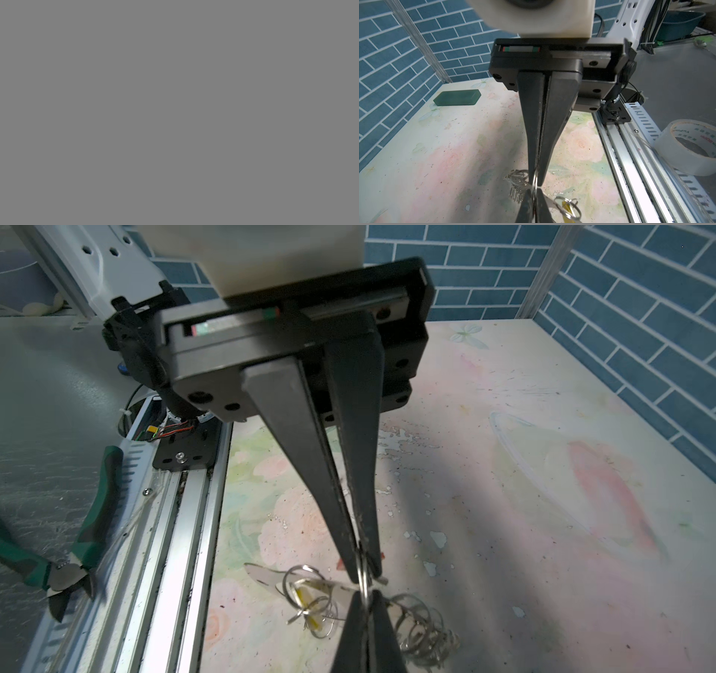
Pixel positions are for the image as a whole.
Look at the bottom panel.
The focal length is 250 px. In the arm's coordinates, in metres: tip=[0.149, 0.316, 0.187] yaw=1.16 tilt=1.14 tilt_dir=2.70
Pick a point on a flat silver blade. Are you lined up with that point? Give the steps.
Flat silver blade: pixel (267, 576)
Going straight down, the gripper lands at: (348, 645)
Error right in the image ≈ -0.086 m
Error up in the image ≈ 0.055 m
Image right, in the arm's axes = (cos(yaw), sin(yaw)) = (cos(1.16), sin(1.16)) = (0.399, 0.917)
Image up, in the arm's axes = (-sin(yaw), cos(yaw)) = (-0.917, 0.399)
Move = error right × image right + error up × image up = -0.086 × (0.399, 0.917) + 0.055 × (-0.917, 0.399) = (-0.085, -0.057) m
New position = tip + move = (0.149, 0.316) + (-0.085, -0.057) = (0.064, 0.259) m
Length of the move = √((-0.085)² + (-0.057)²) = 0.102 m
Lined up (within 0.02 m)? 0.102 ≥ 0.02, so no
